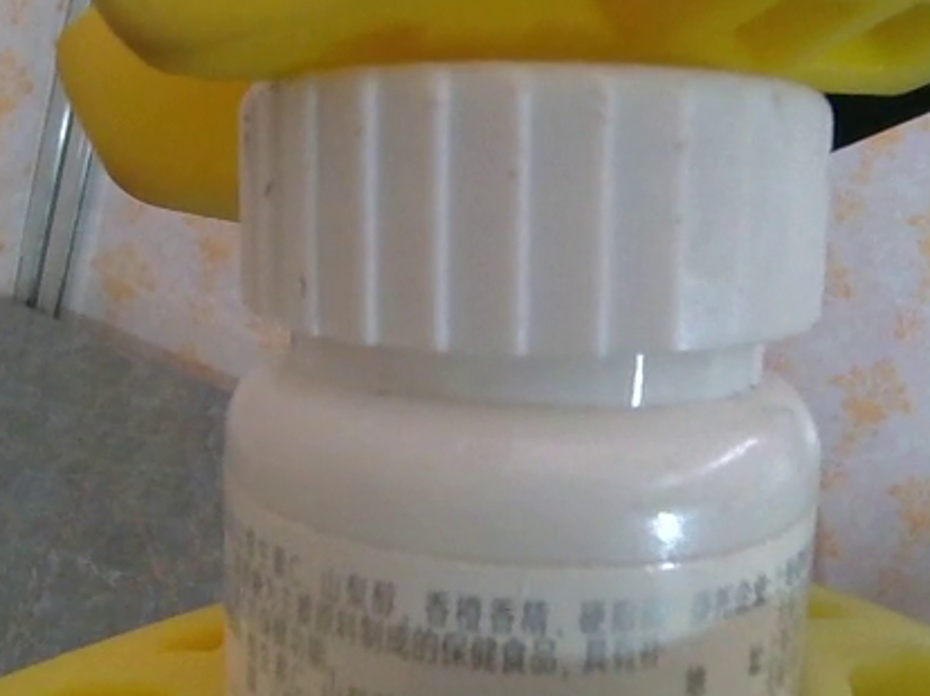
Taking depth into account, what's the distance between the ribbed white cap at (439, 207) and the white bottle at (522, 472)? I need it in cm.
approx. 1.6 centimeters
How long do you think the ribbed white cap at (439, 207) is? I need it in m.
approx. 0.041 meters
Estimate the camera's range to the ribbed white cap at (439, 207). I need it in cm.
approx. 5.1 centimeters
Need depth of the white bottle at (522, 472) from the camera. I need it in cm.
approx. 5.2 centimeters
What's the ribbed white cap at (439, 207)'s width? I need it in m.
approx. 0.017 meters
